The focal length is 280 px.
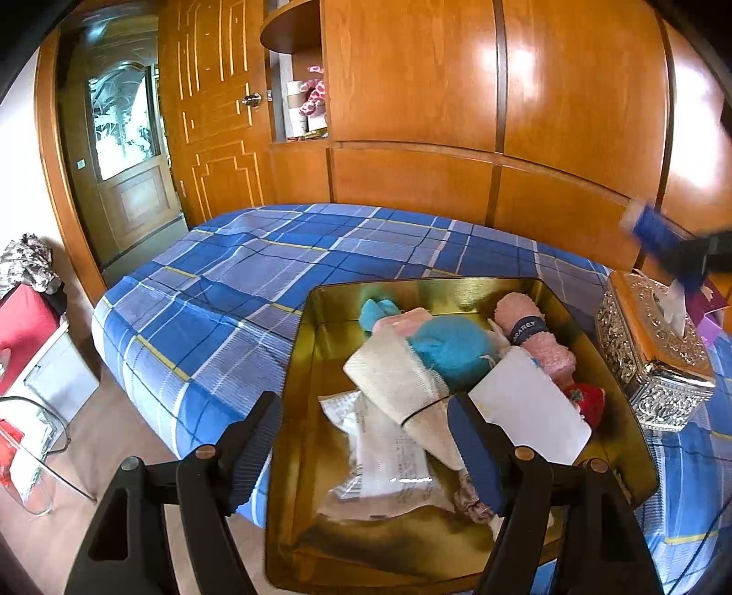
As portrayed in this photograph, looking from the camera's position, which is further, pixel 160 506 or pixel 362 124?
pixel 362 124

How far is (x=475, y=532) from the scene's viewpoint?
0.483 ft

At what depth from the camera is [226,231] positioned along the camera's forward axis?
58.9cm

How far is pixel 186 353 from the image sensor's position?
29.4 centimetres

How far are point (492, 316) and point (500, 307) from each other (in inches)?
1.06

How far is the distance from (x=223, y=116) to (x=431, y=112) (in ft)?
3.797

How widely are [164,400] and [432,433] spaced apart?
0.290 metres

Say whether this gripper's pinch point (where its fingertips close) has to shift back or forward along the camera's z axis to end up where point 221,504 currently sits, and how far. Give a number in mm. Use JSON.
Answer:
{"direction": "back", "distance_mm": 74}

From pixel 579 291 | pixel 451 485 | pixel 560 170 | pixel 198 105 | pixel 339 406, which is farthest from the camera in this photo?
pixel 198 105

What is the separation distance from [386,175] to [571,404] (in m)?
0.583

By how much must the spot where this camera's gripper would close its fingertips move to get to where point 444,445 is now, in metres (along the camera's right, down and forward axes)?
(0.050, 0.043, 0.028)

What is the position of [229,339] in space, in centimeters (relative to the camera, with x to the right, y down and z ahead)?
(-15.9, 2.4, 30.8)

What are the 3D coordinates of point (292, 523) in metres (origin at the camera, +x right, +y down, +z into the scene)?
(-0.051, 0.144, 0.156)

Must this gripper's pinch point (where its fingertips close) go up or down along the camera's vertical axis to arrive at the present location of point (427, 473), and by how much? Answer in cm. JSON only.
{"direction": "down", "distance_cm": 6.2}

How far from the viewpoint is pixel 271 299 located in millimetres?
369

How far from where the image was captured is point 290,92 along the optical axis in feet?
2.516

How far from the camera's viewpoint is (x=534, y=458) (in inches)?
2.53

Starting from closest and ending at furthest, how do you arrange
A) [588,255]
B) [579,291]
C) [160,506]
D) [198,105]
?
[160,506] < [579,291] < [588,255] < [198,105]

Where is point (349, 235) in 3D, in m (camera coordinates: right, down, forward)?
(-0.026, -0.158, 0.509)

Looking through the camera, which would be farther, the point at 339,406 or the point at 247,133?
the point at 247,133

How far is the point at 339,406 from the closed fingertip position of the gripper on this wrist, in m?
0.074

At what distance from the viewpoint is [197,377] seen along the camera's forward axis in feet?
0.873

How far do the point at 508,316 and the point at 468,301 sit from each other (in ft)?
0.179

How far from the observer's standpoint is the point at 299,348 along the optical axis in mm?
242

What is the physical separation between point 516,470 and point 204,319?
1.257 ft

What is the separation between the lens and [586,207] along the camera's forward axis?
40.5cm
